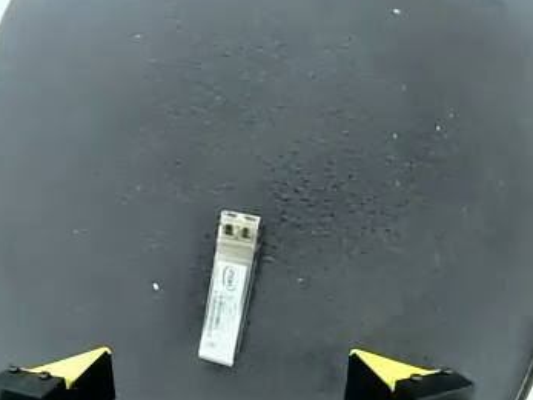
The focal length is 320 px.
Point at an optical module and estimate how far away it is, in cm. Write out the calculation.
Position in the image: (229, 266)
Edges: (209, 285), (250, 292)
Size in pixels = √((250 − 209)² + (292 − 285)²) = 42 px
Physical size ≈ 1.5 cm
Distance = focal length × physical size ÷ size in pixels = 320 × 1.5 ÷ 42 = 11.4 cm
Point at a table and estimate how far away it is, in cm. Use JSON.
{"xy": [413, 139], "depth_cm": 10.5}
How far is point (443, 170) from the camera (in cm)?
10.3
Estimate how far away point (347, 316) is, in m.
0.113
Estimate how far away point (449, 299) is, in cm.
10.2
